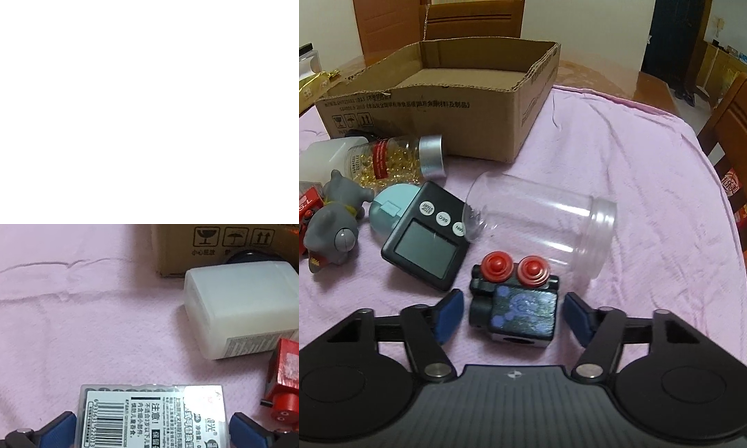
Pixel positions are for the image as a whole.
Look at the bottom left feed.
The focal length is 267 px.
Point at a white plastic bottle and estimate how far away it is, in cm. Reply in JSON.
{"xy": [245, 306], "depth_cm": 15.6}
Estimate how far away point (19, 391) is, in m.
0.168
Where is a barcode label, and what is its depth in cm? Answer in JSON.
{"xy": [153, 431], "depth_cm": 14.7}
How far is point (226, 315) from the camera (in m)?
0.153
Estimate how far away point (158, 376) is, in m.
0.176
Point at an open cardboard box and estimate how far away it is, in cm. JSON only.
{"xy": [263, 231], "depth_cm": 18.5}
